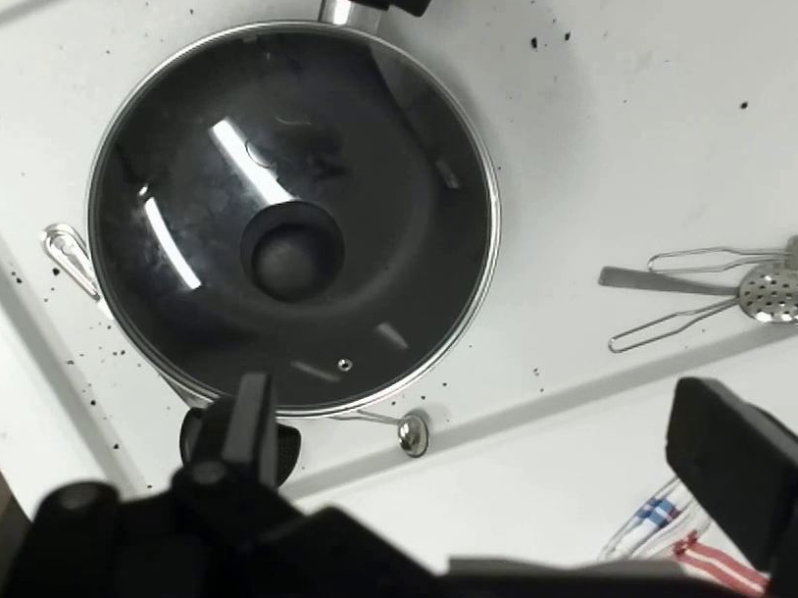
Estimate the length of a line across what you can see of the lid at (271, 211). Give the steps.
True span: about 26.4 cm
Endpoints: (93, 174), (490, 258)
Apparent span = sqrt((490 - 93)^2 + (258 - 174)^2) = 406 px
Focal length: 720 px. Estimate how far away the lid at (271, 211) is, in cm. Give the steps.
Depth = focal length * true span / apparent span = 720 * 26.4 / 406 = 46.8 cm
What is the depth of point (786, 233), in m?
0.550
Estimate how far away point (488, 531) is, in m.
0.659
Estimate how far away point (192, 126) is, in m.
0.487
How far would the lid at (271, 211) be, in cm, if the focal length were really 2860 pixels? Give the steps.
Depth = focal length * true span / apparent span = 2860 * 26.4 / 406 = 186.0 cm
